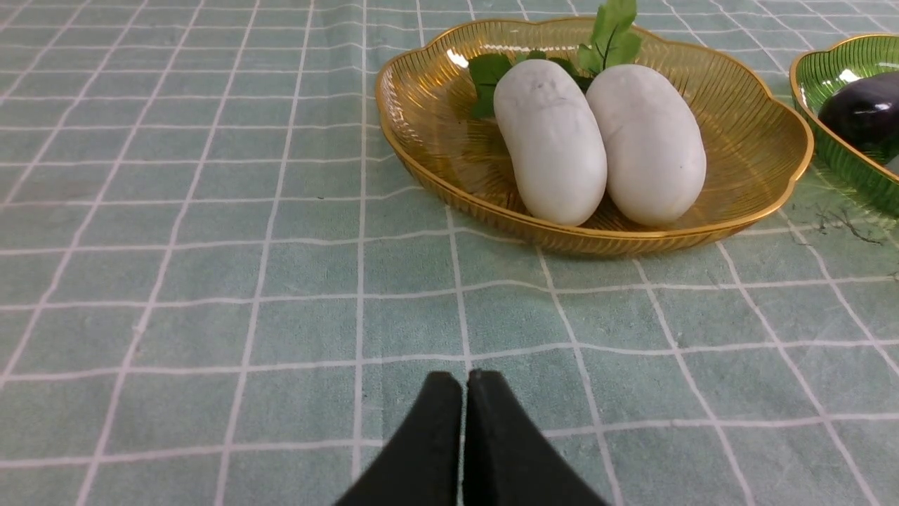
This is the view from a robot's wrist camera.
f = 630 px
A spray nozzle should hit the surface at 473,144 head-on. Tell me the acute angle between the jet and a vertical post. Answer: approx. 2°
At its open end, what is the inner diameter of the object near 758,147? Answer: approx. 227 millimetres
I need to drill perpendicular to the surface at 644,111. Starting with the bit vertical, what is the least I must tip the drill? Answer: approx. 17°
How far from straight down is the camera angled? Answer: approx. 49°
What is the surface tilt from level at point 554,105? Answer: approx. 14°
